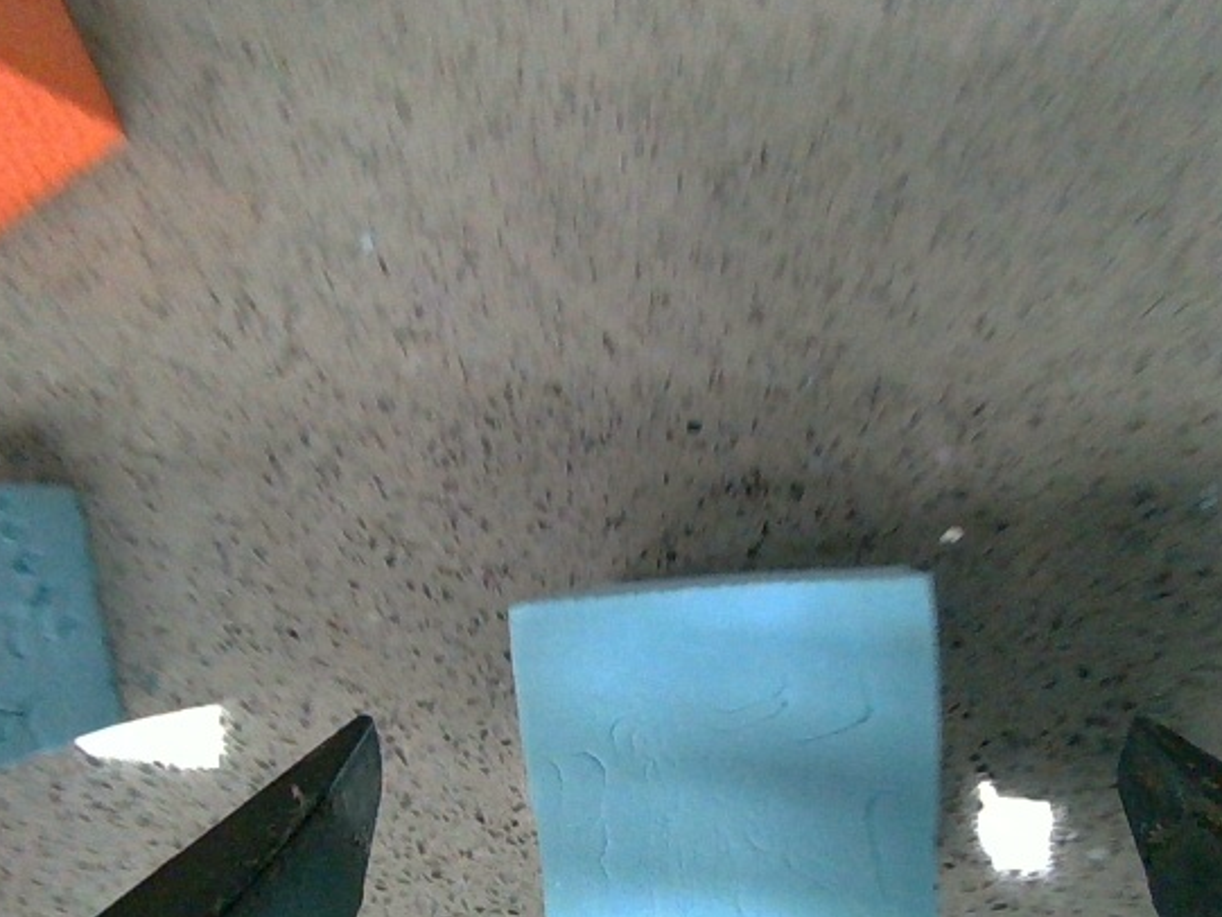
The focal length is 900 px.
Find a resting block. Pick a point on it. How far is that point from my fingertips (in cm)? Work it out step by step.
Where the fingertips would meet: pixel (729, 741), depth ≈ 10.0 cm
Resting block: pixel (21, 662), depth ≈ 18.7 cm
Ahead = object depth - fingertip depth = 18.7 - 10.0 = 8.7 cm
Right of the fingertips ≈ -14.2 cm
Down from the fingertips ≈ 0.3 cm
Distance = √(ahead² + right² + down²) = √(8.7² + (-14.2)² + 0.3²) = 16.7 cm
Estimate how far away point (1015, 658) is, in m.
0.16
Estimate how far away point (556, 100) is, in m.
0.18
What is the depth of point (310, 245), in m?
0.19
